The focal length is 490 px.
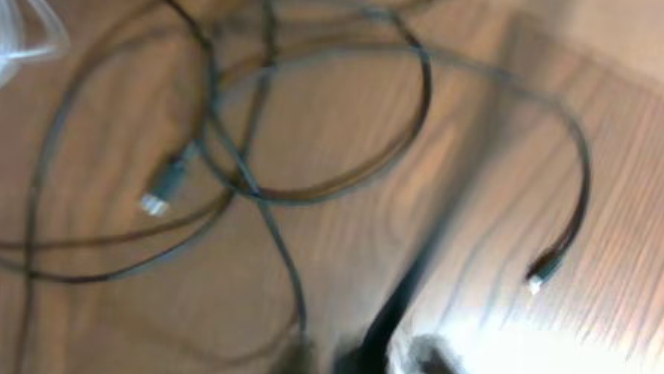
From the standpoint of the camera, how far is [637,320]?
355 mm

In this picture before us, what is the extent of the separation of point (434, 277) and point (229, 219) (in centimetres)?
15.4

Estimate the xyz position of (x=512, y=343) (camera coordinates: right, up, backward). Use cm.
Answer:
(13.6, -11.7, -35.2)

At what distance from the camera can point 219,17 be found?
1.143 ft

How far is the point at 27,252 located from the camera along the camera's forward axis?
34.4cm

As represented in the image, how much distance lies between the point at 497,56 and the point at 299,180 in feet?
0.56

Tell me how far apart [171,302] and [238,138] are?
12.7cm

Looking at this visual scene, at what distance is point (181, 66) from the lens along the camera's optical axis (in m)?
0.35

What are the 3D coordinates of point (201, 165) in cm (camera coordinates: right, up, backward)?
(-9.2, 1.5, -34.8)

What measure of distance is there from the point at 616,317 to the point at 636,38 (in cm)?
21.0

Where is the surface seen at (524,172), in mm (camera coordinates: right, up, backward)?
(142, 10, -353)

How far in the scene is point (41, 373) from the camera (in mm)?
344

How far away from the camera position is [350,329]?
0.35m

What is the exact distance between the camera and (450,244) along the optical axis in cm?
35.2

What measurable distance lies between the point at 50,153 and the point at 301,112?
17.6 cm

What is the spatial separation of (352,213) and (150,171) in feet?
0.48

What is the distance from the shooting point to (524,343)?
352mm

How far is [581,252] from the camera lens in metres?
0.35
